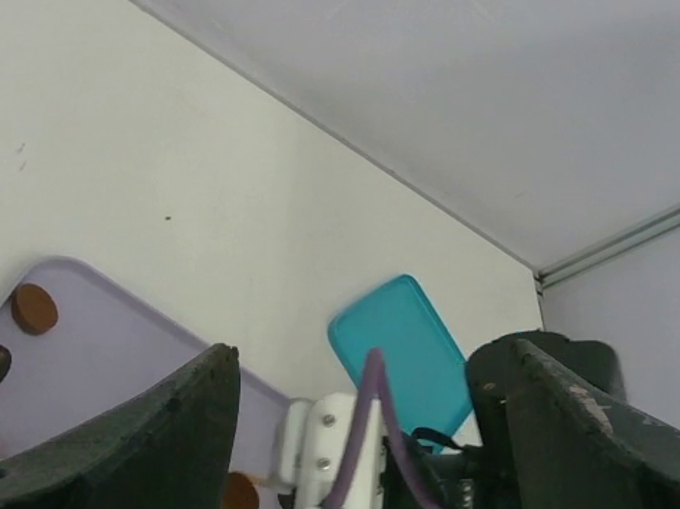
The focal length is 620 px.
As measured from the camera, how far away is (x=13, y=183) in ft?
1.569

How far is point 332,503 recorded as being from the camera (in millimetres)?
262

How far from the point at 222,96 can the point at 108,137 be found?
16.9 cm

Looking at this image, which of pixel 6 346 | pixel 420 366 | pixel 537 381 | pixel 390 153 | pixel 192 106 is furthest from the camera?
pixel 390 153

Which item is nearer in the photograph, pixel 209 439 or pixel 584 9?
pixel 209 439

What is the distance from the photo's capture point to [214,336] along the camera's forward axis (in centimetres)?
53.9

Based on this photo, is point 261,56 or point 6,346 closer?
point 6,346

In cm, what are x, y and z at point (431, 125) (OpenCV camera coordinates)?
(12.3, -17.2, 82.5)

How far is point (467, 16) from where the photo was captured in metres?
0.697

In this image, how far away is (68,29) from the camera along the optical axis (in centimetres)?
58.5

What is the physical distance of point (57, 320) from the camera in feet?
1.481

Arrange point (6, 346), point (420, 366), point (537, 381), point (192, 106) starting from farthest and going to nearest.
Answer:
point (420, 366) → point (192, 106) → point (6, 346) → point (537, 381)

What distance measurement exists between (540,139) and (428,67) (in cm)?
20.3

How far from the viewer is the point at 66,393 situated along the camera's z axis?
17.03 inches

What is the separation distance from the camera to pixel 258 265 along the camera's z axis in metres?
0.613

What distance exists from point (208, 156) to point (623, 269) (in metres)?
0.720

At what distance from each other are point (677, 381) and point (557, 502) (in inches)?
35.46

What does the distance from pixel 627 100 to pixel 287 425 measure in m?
0.699

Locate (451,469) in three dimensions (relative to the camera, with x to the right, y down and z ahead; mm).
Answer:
(59, 113, 317)

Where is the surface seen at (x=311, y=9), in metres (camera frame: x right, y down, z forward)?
(-0.030, -0.271, 0.696)

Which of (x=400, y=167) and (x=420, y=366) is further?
(x=400, y=167)

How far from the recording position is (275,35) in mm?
721

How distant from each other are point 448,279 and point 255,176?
32.2 cm
